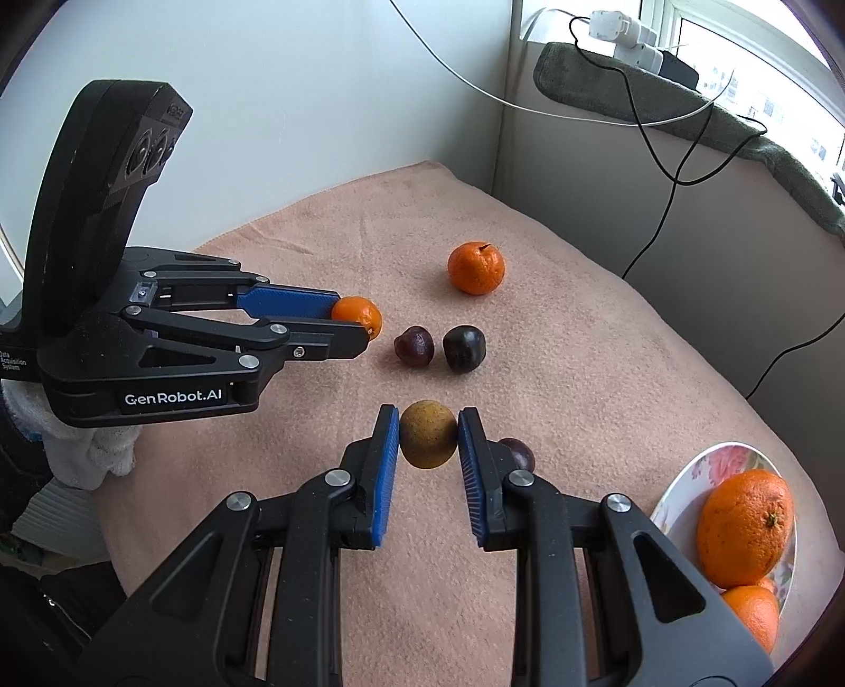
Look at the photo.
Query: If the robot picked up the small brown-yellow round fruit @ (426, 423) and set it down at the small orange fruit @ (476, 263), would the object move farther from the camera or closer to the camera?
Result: farther
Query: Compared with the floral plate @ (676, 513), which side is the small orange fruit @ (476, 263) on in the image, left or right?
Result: left
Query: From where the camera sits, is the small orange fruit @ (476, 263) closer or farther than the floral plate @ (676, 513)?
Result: farther
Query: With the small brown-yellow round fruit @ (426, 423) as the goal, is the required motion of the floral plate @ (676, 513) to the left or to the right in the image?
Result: left
